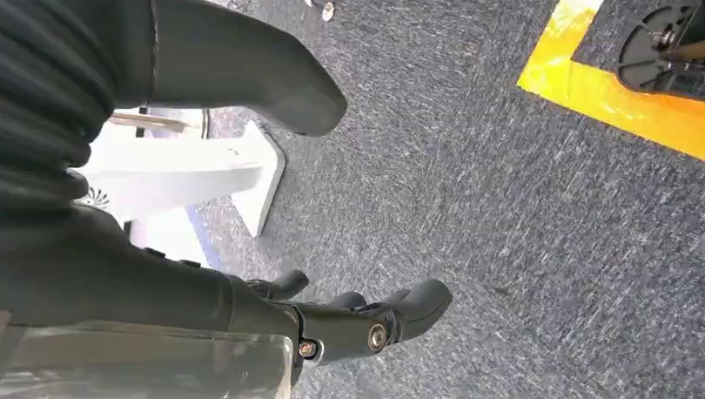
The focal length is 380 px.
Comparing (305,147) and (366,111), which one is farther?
(305,147)

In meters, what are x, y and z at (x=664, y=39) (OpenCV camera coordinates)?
(0.301, -0.154, 0.364)

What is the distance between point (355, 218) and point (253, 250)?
0.509m

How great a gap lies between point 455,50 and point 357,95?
9.79 inches

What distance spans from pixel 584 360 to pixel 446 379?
23.3cm

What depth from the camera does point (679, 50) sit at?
0.324 metres

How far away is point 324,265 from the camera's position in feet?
2.980

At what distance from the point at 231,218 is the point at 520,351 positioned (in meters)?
1.035

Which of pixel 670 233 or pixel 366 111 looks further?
pixel 366 111

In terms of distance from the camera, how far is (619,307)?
1.482 feet

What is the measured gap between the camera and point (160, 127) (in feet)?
4.936

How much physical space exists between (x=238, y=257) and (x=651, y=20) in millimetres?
1197

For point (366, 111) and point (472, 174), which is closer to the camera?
point (472, 174)

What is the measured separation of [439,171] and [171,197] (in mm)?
645

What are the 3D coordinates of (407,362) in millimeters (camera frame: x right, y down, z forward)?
(104, 308, 710)

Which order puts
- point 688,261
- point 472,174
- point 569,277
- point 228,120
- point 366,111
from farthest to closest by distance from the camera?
point 228,120 > point 366,111 > point 472,174 > point 569,277 > point 688,261

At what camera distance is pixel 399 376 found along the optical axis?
72.7 cm

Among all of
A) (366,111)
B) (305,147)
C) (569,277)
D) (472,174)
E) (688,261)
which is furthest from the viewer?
(305,147)

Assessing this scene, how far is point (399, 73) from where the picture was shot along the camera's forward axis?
0.719 meters

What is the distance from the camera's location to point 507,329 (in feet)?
1.828

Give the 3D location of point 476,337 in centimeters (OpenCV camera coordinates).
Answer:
(19.6, 21.9, 59.7)

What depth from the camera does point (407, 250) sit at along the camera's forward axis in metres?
0.706

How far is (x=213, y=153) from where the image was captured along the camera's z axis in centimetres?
100.6
